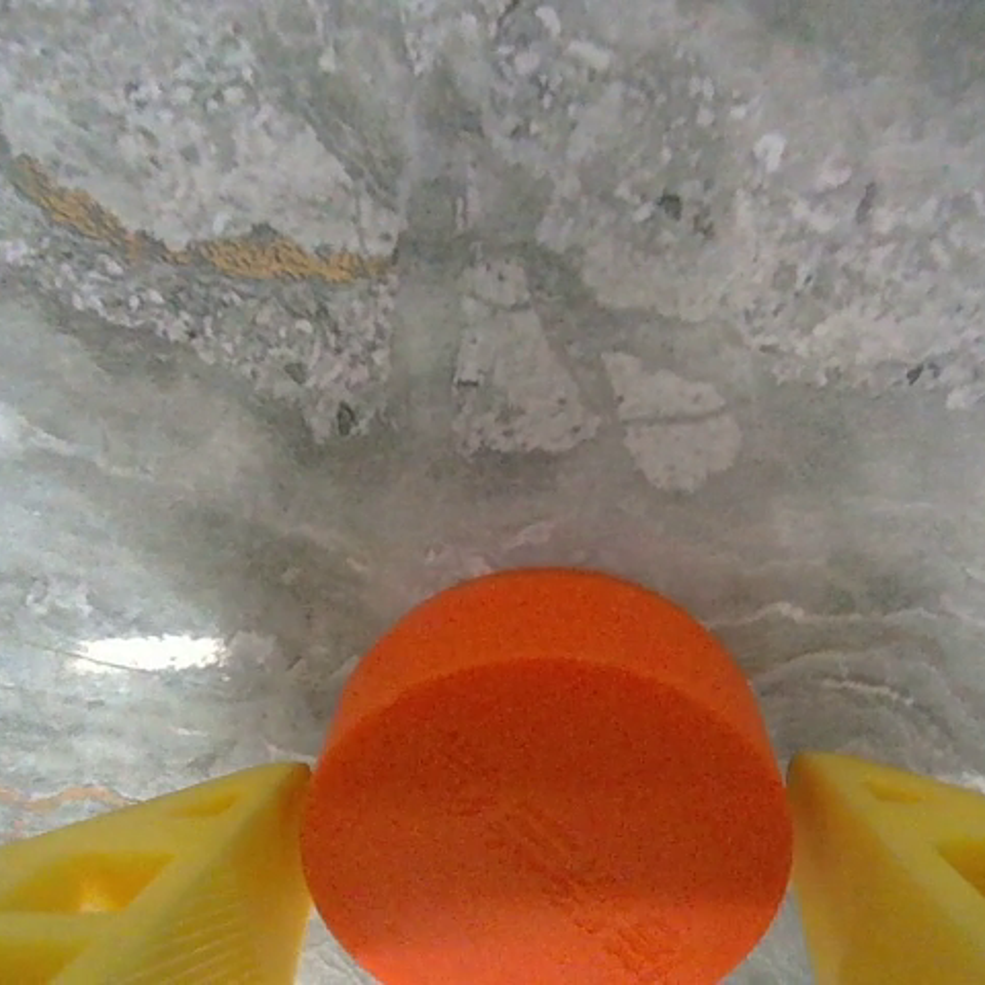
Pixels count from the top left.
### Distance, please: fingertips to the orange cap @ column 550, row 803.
1.4 centimetres

